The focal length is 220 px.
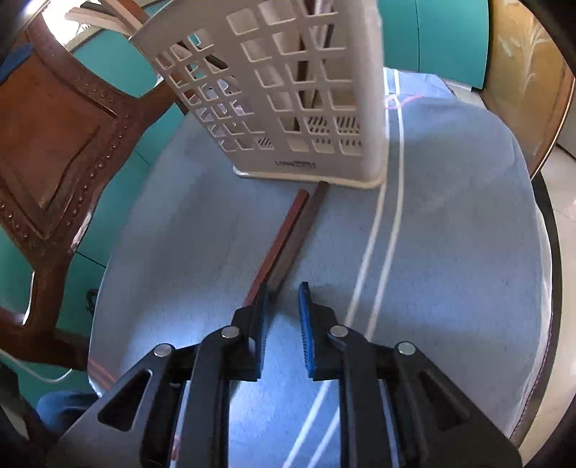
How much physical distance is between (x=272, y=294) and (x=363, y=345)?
0.073m

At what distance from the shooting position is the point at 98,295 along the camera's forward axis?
6.69 inches

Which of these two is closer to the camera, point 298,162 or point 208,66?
point 208,66

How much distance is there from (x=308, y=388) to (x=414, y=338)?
0.203 feet

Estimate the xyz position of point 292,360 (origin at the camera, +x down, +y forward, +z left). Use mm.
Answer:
(69, 108, -4)

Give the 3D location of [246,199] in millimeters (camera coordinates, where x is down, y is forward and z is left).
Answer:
(-27, 173, 30)

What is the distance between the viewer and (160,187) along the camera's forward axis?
0.214 m

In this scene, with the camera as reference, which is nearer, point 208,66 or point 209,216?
point 208,66

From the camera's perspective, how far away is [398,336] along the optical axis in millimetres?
97

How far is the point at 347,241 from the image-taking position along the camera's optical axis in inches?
5.19

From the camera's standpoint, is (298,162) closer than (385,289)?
No

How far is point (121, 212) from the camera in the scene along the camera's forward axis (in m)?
0.613

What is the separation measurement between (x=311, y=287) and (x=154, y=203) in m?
0.183

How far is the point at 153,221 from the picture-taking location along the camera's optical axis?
0.193 metres

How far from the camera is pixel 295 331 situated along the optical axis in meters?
0.116

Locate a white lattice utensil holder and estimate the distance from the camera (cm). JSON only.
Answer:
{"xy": [288, 90], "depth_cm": 9.5}

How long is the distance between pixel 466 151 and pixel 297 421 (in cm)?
21.3

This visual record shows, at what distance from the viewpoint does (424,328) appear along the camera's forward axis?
93 millimetres
